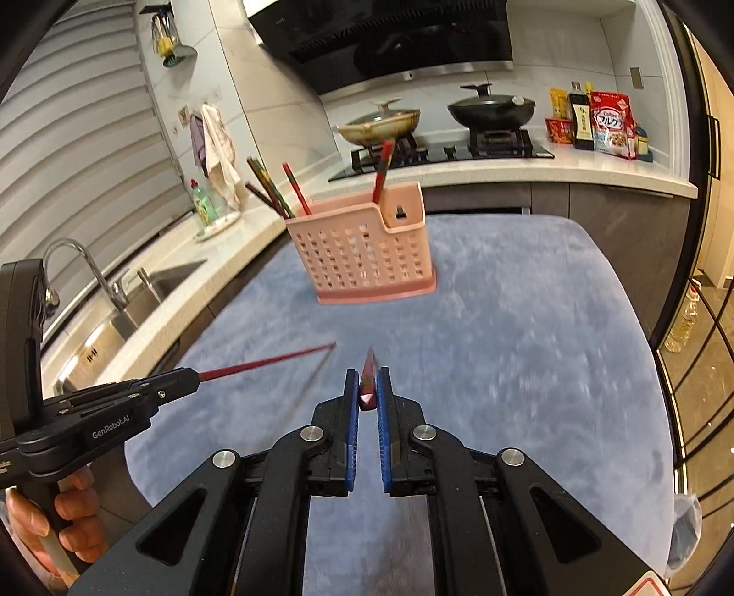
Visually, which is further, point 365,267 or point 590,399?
point 365,267

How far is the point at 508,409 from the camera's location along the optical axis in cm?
23.6

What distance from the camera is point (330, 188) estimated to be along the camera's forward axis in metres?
0.854

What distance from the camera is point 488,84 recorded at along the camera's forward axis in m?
0.680

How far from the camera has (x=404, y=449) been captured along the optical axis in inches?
2.86

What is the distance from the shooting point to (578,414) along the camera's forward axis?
7.95 inches

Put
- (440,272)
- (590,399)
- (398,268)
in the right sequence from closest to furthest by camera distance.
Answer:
(590,399)
(398,268)
(440,272)

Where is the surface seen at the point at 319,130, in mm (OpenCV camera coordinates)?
(-232, -834, 1134)

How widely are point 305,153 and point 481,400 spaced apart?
45.59 inches

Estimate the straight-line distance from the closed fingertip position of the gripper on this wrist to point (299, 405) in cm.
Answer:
20.8

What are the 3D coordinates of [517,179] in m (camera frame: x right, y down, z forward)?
(0.397, -0.344, 0.629)

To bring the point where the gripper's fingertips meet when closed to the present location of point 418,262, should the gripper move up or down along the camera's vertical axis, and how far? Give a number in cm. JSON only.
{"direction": "up", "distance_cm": 9.9}

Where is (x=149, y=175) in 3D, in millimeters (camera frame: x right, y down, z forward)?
(-901, -544, 813)

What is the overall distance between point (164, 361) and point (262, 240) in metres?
0.392

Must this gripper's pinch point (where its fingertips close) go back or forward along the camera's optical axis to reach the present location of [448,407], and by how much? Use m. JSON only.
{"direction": "forward", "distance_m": 0.129}

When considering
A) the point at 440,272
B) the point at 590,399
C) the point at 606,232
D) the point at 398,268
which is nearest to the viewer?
the point at 590,399

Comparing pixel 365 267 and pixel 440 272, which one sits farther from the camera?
pixel 440 272

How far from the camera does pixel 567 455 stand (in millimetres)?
179

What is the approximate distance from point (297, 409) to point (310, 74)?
1.315 m

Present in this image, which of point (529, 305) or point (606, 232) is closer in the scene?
point (529, 305)

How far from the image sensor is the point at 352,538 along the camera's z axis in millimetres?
179

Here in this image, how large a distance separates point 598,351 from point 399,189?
328mm

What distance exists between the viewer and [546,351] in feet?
0.879

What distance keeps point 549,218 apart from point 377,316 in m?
0.425

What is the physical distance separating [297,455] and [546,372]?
10.81 inches

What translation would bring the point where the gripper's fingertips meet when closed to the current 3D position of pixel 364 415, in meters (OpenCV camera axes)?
(-0.005, 0.074, 0.148)

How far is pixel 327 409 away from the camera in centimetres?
9.2
